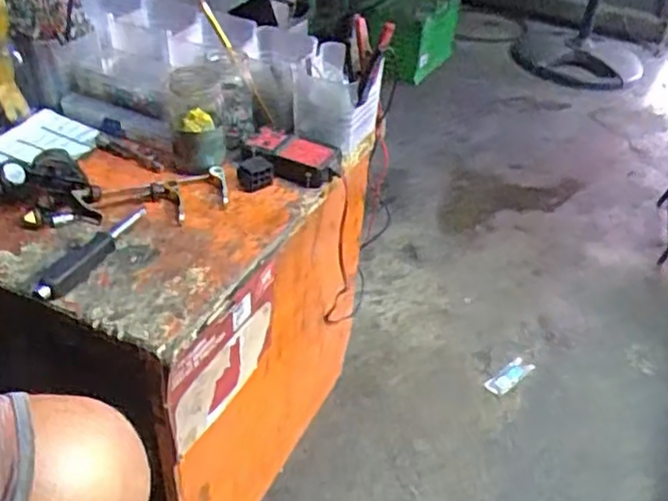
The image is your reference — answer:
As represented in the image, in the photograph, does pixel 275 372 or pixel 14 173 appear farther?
pixel 275 372

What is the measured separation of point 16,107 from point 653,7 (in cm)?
244.2

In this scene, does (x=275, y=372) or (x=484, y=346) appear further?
(x=484, y=346)

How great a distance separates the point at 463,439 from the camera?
108.5 cm

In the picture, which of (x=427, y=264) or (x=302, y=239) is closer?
(x=302, y=239)

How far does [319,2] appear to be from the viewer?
5.572 ft

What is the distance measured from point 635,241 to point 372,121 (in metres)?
0.977

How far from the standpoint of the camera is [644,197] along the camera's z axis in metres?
1.686

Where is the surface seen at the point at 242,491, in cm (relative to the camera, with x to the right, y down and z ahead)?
(-12.0, 31.8, 90.2)

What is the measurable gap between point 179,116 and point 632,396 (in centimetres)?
90.7

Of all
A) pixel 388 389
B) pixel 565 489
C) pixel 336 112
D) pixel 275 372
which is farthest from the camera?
pixel 388 389

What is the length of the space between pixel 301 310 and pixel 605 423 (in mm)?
605

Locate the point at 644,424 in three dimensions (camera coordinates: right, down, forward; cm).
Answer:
(52.1, 29.1, 114.5)

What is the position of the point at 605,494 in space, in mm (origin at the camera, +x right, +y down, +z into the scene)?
(410, 368, 1031)

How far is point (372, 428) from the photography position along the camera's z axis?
1.112 metres

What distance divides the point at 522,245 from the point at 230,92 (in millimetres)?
870

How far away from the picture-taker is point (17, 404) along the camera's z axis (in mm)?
426

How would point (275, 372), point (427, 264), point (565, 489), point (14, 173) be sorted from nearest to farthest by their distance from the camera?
point (14, 173) < point (275, 372) < point (565, 489) < point (427, 264)

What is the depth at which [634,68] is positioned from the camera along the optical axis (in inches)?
84.87

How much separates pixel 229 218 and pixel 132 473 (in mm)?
314

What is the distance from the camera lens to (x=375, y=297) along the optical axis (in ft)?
4.314

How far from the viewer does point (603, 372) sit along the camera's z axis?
47.89 inches

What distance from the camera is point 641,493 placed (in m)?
1.049
